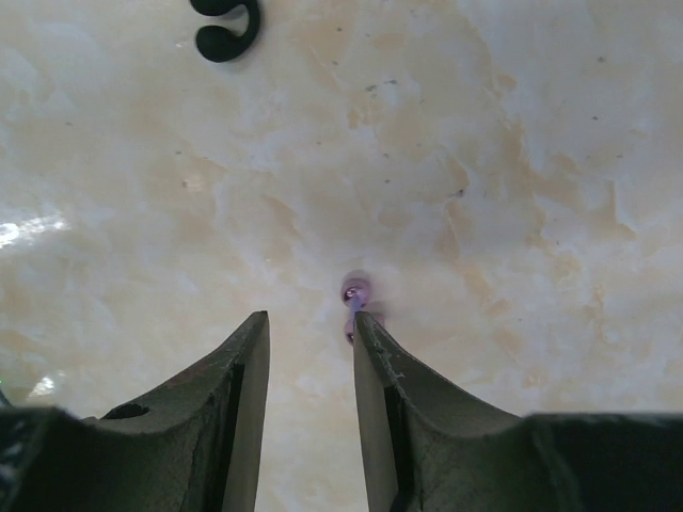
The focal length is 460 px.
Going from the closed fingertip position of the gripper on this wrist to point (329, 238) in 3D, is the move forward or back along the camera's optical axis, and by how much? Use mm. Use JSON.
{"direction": "forward", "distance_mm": 43}

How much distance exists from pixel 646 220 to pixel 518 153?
2.37 inches

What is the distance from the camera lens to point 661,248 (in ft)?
0.623

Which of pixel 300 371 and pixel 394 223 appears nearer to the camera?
pixel 394 223

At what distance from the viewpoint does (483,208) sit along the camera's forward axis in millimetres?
184

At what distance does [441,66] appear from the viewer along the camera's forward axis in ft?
0.527

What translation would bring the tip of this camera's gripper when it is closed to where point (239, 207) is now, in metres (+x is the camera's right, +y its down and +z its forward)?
(-0.032, -0.041, 0.038)

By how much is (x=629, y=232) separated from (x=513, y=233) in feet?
0.149

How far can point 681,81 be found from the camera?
161 mm

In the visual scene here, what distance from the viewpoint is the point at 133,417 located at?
6.7cm

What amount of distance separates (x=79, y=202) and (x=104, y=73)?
55mm

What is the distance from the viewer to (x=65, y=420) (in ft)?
0.113

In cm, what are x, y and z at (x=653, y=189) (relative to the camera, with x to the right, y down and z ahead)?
(11.9, -2.5, 17.9)

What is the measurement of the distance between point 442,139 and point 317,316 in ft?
0.305

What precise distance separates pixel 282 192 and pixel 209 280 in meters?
0.053

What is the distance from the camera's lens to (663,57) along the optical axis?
158 mm

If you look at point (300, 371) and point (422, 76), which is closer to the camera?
point (422, 76)

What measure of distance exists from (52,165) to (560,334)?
228 mm

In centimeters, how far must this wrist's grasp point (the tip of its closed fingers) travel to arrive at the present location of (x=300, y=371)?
8.4

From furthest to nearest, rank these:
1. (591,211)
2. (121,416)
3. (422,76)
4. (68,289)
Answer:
(68,289) → (591,211) → (422,76) → (121,416)

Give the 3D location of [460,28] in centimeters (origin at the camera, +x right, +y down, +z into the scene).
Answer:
(4.0, -7.6, 15.5)

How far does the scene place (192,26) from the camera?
0.511 feet

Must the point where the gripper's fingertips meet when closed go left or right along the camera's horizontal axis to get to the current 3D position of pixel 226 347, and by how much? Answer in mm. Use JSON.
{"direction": "left", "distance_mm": 18}

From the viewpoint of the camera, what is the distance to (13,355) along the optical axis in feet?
0.739

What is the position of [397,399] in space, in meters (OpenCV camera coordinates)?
(0.010, 0.025, 0.081)

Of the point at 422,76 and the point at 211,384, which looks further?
the point at 422,76

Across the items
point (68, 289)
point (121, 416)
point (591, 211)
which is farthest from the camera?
point (68, 289)
